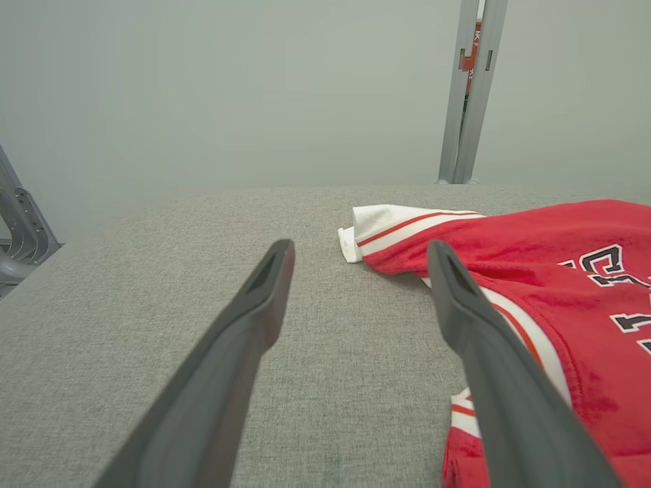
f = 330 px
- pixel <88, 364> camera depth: 225 mm
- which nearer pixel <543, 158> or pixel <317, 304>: pixel <317, 304>
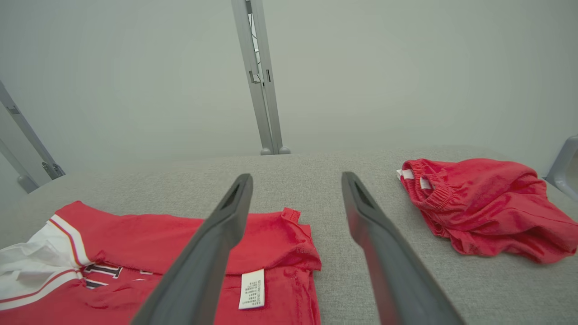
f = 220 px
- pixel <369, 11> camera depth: 564 mm
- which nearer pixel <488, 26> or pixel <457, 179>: pixel <457, 179>
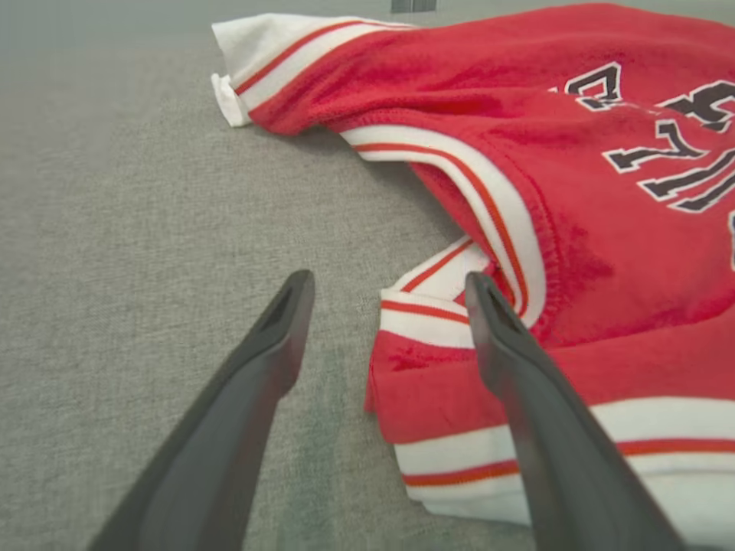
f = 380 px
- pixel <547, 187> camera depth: 125 mm
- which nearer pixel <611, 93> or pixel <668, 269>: pixel <668, 269>
